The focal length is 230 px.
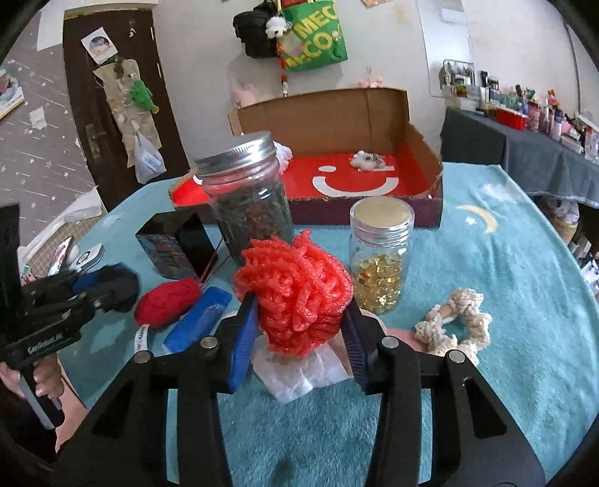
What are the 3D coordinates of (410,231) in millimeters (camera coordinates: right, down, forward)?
(68, -4, 127)

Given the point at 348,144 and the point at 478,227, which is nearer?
the point at 478,227

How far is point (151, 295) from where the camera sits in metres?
0.175

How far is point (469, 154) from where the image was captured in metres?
0.732

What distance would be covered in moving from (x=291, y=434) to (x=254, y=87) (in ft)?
4.957

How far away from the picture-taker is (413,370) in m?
0.057

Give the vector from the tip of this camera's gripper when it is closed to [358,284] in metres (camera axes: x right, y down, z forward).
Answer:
(0.042, -0.005, 0.028)

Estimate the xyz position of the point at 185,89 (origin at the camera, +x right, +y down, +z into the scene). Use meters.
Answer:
(-0.809, -1.081, 1.274)

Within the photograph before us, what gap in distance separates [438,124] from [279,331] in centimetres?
139.8

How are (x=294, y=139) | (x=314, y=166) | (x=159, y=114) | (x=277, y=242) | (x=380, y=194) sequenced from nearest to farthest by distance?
1. (x=277, y=242)
2. (x=380, y=194)
3. (x=314, y=166)
4. (x=294, y=139)
5. (x=159, y=114)

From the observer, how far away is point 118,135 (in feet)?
3.278

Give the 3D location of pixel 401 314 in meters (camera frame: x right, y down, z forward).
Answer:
(0.079, 0.057, 0.157)

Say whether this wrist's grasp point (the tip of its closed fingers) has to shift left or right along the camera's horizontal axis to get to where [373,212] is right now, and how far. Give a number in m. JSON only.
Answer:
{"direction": "right", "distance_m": 0.044}

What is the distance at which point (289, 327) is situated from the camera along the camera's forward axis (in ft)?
0.320

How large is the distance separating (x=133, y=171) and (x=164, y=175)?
0.935ft

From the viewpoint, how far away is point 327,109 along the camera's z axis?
1.321 ft

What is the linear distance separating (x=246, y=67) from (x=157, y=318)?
1471 millimetres

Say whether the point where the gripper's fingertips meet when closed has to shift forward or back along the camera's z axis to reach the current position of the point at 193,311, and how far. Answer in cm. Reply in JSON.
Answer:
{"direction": "forward", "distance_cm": 4.5}

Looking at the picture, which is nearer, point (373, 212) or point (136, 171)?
point (373, 212)

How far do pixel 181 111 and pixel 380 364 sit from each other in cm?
189.8

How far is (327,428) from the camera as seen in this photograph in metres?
0.101

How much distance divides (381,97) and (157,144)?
1.542 meters

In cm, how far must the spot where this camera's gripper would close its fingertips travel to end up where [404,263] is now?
7.4

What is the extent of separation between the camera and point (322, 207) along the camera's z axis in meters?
0.242

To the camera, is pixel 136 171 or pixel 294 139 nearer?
pixel 294 139

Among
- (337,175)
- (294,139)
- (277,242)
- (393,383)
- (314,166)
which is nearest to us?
(393,383)

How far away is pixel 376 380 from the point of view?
0.060 m
